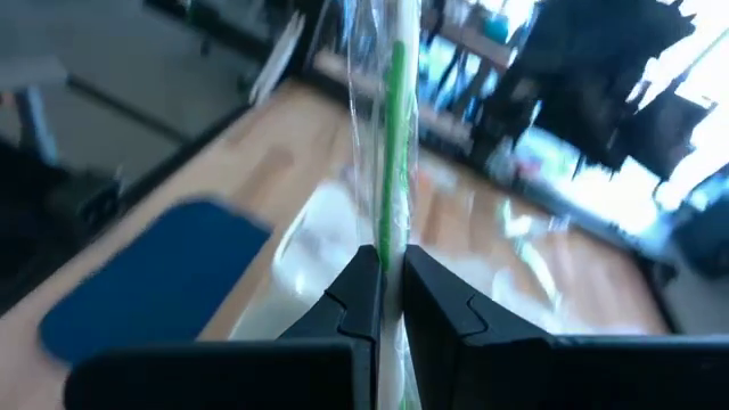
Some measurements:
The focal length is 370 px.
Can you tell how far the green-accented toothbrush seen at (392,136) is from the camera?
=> 10.1 cm
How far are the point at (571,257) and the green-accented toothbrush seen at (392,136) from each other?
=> 63.0 cm
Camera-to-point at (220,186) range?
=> 42.3 cm
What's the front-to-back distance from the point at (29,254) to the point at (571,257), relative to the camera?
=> 33.2 cm
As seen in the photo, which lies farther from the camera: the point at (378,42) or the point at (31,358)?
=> the point at (31,358)
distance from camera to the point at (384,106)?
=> 10.1 cm
